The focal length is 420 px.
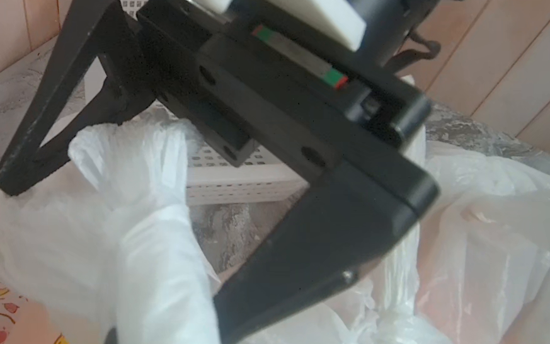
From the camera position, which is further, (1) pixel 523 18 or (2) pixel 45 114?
(1) pixel 523 18

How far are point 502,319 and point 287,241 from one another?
0.332 m

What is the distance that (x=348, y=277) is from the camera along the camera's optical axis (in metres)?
0.109

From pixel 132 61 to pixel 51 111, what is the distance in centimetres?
3.4

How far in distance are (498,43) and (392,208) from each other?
0.695 metres

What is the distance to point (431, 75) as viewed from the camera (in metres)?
0.771

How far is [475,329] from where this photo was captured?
15.16 inches

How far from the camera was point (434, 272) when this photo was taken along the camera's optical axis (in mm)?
390

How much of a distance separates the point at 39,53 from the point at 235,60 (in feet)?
1.810

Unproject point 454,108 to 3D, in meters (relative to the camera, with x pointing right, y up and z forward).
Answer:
(0.268, 0.102, 0.793)

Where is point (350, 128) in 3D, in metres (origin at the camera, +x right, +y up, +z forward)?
(0.016, 0.010, 0.113)

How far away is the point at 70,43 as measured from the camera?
0.405ft

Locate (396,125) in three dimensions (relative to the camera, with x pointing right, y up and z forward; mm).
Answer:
(27, 11, 116)

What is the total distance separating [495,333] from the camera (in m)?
0.390

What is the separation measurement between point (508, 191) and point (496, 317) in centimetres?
9.5

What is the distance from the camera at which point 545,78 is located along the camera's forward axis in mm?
727

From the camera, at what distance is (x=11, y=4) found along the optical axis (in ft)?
1.542

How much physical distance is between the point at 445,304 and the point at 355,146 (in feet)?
0.992

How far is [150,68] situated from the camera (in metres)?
0.152
